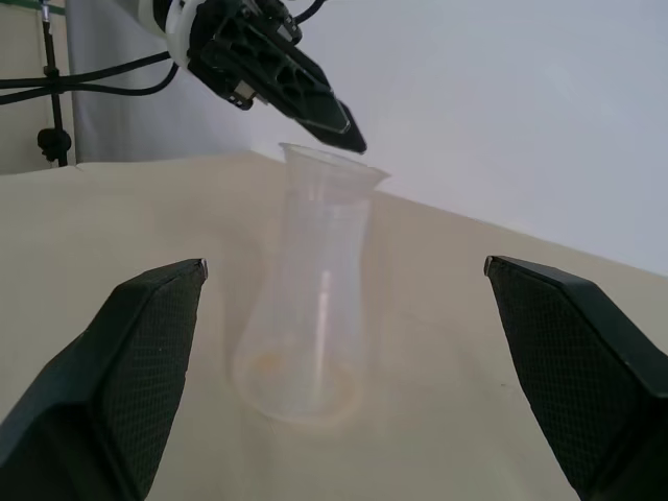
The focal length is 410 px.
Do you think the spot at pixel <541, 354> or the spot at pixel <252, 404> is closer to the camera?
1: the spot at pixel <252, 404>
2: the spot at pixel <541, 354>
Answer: 2
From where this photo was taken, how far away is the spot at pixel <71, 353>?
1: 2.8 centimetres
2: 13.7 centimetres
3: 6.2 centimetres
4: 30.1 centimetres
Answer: 3
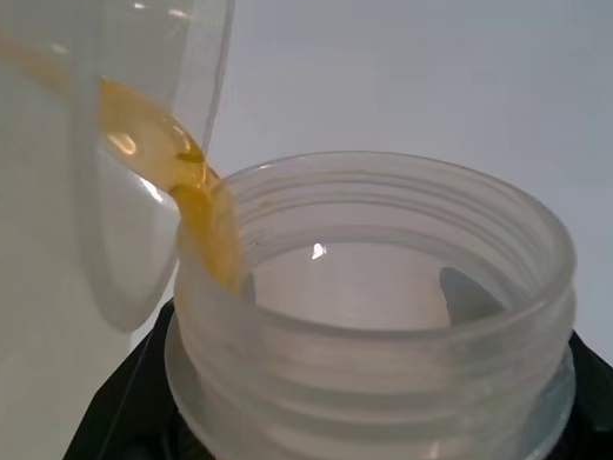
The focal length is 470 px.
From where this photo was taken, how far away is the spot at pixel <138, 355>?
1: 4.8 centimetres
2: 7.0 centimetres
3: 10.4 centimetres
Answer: 2
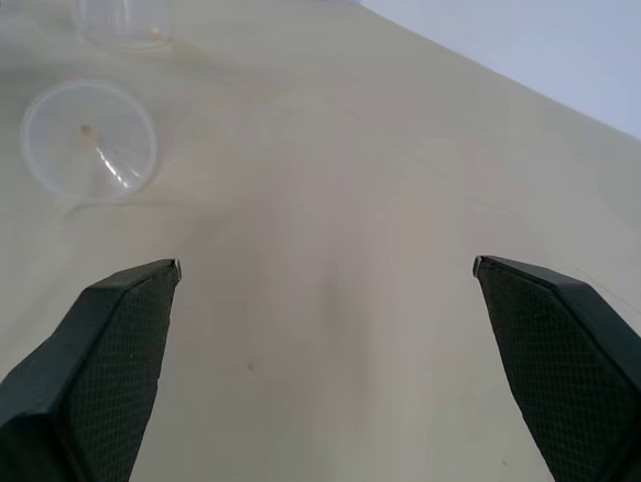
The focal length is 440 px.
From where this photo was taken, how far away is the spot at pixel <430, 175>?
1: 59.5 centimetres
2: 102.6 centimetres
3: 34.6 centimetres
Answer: 3
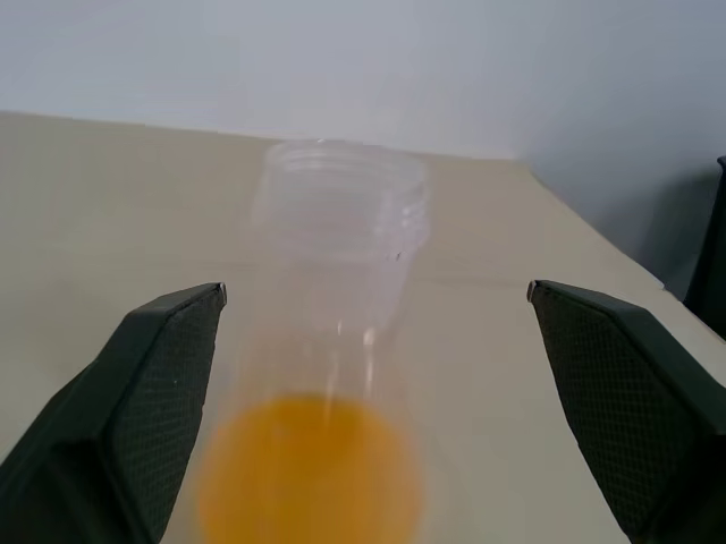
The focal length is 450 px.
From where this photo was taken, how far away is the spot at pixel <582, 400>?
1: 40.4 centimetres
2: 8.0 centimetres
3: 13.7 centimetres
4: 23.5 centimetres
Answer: 2
